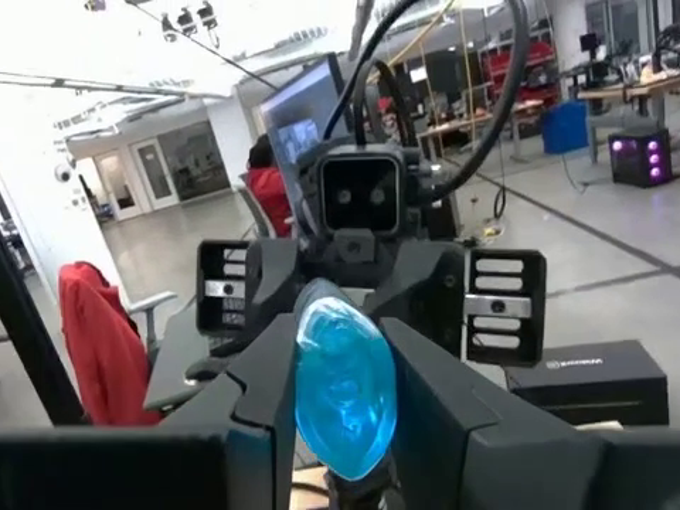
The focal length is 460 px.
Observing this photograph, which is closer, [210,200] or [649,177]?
[649,177]

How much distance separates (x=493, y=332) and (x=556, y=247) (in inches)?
147.66

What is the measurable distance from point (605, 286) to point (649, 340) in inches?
25.04

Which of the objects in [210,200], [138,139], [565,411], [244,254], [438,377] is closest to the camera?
[438,377]

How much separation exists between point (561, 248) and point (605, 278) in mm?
593

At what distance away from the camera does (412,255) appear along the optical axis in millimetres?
213

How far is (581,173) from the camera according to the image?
5268 millimetres

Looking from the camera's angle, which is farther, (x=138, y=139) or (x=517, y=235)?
(x=138, y=139)

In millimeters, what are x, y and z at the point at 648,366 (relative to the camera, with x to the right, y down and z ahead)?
(1165, 424, 1857)

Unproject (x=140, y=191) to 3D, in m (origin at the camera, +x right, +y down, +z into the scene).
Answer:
(-2.397, -0.759, 5.312)

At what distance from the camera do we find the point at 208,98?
5296 millimetres

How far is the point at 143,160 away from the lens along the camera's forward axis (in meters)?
5.238

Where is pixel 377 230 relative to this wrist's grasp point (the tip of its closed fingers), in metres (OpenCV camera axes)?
(0.020, -0.032, 0.143)

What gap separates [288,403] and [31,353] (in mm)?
623

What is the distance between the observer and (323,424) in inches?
3.37

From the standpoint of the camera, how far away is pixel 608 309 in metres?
2.703

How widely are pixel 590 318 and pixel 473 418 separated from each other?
9.649ft

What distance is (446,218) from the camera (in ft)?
13.140

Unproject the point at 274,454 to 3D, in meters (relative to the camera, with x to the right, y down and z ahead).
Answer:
(-0.010, 0.029, 0.066)

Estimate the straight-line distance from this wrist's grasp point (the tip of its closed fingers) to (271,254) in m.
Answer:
0.121

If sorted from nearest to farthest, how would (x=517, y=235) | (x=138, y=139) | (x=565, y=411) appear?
(x=565, y=411) → (x=517, y=235) → (x=138, y=139)

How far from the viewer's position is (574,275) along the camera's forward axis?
317.6 centimetres

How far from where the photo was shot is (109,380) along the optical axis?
1565 millimetres

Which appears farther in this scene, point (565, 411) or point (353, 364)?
point (565, 411)

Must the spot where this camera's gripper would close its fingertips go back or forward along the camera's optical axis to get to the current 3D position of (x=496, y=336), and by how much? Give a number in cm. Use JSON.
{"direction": "forward", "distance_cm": 11.6}

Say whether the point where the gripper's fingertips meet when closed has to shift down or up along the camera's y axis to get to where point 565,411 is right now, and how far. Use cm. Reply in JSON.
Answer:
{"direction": "down", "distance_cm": 59.8}

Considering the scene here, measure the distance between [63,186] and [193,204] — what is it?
182.5cm
